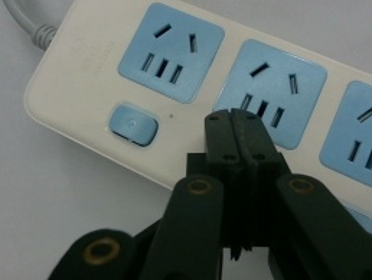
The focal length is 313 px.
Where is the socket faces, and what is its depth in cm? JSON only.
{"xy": [169, 52], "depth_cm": 12.4}
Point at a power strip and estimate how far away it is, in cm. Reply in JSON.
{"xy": [115, 33], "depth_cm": 12.8}
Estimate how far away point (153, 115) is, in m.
0.120
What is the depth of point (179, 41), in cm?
12.4
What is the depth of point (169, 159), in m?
0.116
